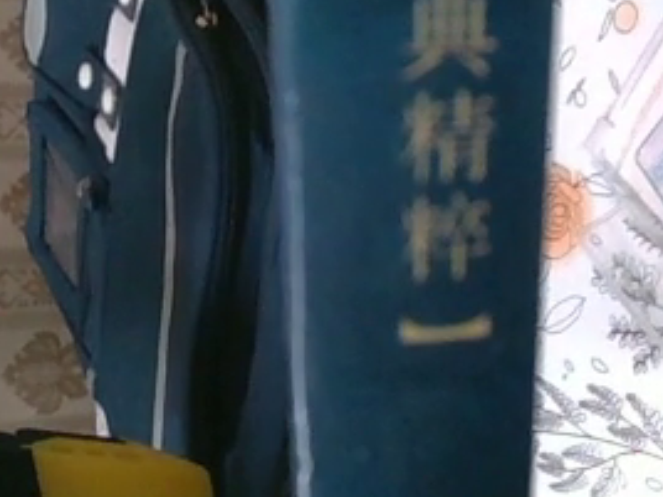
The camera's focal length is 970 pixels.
Judging by eye, pixel x=453, y=327 is 5 centimeters from the camera.
A string stretched from pixel x=585, y=364 to pixel x=644, y=174 would measure 6 centimeters.
Straight-line distance, pixel x=253, y=414 to pixel x=449, y=352: 35 centimeters.
Of pixel x=241, y=386 and pixel x=414, y=255, the more remote from the camera is pixel x=241, y=386.
In this photo, of pixel x=253, y=414 and pixel x=585, y=364, the one closer to the camera is pixel x=585, y=364.
The estimated depth of pixel x=449, y=352 from the camera is 5 centimeters.
Pixel x=644, y=174 has a depth from the camera of 27 centimeters.
